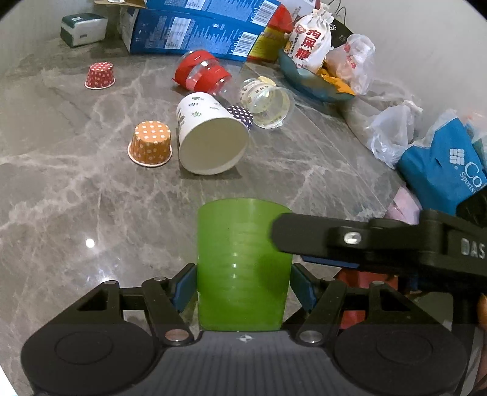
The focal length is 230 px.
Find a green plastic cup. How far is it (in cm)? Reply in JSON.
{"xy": [242, 273], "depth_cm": 12.3}
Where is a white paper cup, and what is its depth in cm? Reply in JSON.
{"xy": [213, 140], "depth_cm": 20.4}
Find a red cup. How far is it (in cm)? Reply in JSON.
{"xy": [100, 77], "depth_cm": 23.1}
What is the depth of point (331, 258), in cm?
8.8
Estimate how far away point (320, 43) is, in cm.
40.8
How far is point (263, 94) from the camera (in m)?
0.288
